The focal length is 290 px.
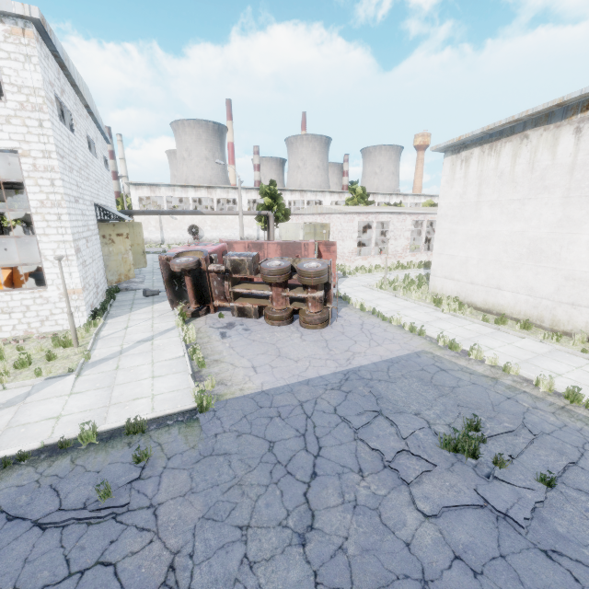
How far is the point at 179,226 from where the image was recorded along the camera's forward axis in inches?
1998

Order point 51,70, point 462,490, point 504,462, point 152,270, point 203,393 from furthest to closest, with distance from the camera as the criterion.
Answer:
point 152,270 > point 51,70 > point 203,393 > point 504,462 > point 462,490

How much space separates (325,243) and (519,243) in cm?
1001

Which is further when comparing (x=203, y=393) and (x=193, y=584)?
(x=203, y=393)

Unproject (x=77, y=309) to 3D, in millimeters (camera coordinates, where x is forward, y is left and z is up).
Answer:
(12438, 9153, -641)

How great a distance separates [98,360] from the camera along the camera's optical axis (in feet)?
32.0

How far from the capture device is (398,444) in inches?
235

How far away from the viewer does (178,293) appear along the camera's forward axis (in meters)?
14.5

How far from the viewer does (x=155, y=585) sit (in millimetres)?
3768

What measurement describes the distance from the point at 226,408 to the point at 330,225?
78.0ft

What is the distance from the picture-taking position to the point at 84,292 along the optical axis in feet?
41.5

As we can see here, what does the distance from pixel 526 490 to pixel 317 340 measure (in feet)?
23.5

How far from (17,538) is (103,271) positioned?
1597 centimetres

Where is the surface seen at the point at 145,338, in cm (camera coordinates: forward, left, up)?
(1143, 577, -170)

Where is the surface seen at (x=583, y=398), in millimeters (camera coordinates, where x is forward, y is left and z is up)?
(7238, -7091, -2545)

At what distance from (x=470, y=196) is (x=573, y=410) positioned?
1077 cm

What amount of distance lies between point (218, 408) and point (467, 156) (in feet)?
51.8

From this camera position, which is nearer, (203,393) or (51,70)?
(203,393)

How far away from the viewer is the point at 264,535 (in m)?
4.36

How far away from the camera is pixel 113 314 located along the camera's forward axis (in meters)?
14.4

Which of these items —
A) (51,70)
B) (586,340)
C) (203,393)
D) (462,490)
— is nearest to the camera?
(462,490)

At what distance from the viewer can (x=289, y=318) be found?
42.2 feet

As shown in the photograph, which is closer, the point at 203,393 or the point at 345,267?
the point at 203,393
